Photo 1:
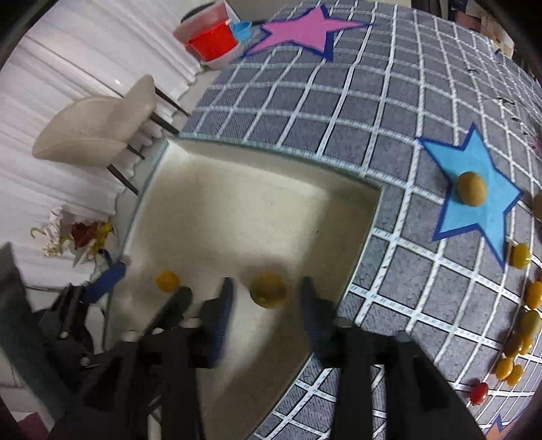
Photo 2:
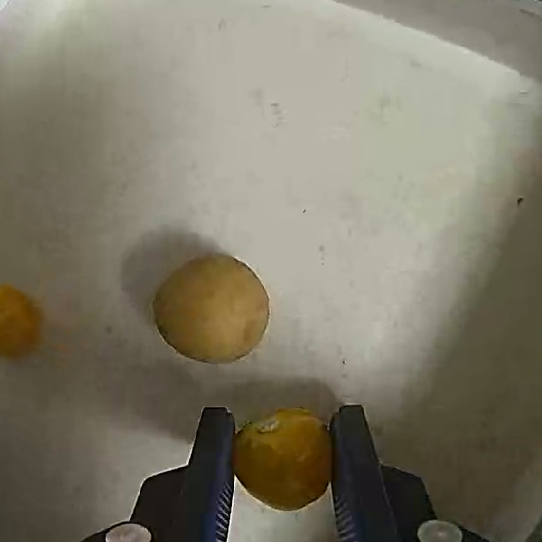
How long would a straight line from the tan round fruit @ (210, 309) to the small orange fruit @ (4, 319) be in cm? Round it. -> Estimated: 7 centimeters.
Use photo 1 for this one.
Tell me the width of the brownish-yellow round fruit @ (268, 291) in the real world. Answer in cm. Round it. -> It measures about 3 centimeters.
